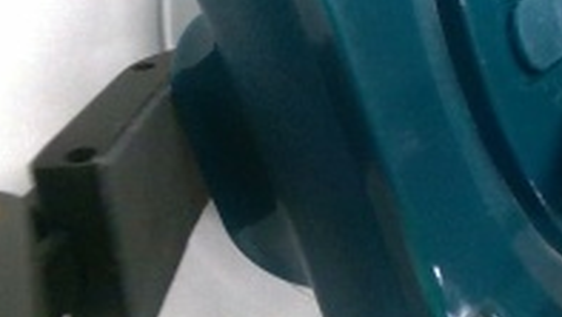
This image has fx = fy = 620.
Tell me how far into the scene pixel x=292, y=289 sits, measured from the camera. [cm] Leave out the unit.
14.3
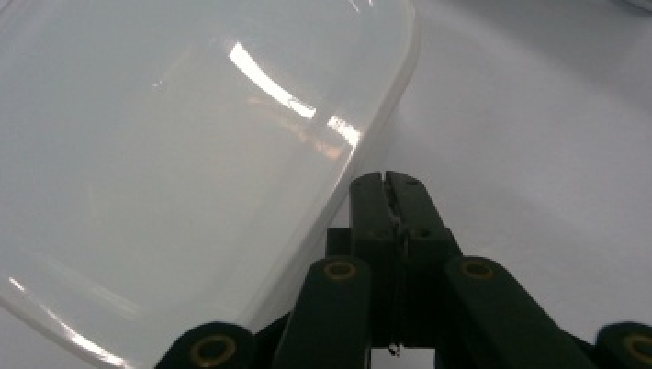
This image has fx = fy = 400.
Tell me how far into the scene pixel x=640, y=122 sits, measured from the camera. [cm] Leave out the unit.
15.1
